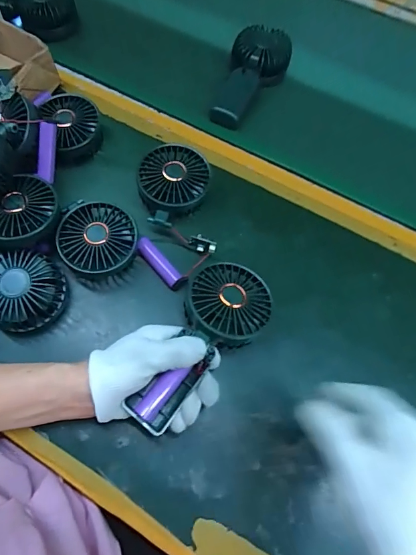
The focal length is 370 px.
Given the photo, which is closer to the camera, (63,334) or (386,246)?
(63,334)

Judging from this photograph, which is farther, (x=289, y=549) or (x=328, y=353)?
(x=328, y=353)

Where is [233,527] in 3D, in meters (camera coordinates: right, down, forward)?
(0.020, 0.226, 0.350)

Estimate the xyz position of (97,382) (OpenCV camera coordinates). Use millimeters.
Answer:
(-93, 88, 304)

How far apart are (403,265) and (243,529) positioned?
0.335m

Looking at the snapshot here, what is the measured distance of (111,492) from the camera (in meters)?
0.344

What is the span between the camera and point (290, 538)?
35.4 centimetres

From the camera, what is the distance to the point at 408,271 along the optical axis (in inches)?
18.50

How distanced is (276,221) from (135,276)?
184 mm

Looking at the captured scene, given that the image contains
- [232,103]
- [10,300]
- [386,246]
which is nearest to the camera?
[10,300]

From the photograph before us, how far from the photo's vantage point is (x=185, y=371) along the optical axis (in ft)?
1.146

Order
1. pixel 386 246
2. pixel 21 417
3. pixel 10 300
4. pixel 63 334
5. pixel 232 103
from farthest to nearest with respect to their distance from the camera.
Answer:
1. pixel 232 103
2. pixel 386 246
3. pixel 63 334
4. pixel 10 300
5. pixel 21 417

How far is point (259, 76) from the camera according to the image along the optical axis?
543 millimetres

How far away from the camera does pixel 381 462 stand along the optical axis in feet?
0.883

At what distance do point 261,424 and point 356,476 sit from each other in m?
0.127

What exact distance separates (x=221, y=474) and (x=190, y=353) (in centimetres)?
12.5

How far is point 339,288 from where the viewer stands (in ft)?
1.461

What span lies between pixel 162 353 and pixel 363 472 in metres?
0.167

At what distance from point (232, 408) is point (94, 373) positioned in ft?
0.491

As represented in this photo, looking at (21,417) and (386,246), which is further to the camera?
(386,246)

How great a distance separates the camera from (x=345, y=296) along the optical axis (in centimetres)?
44.3

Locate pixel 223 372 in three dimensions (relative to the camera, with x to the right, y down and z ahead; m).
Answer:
(0.012, 0.097, 0.388)

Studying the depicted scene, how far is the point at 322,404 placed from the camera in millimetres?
300
